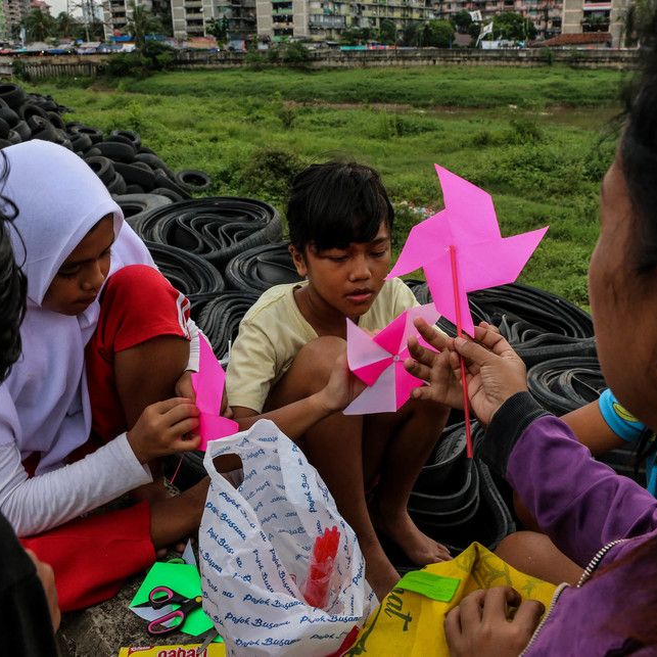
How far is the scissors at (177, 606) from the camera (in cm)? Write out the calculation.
Opposite edges: (135, 607), (202, 607)
Actual size across the view ≈ 16.1 cm
Size in the image = 202 − 135 = 67 px
Focal length ≈ 690 px
Depth = focal length × actual size / size in the image = 690 × 16.1 / 67 = 165.8 cm
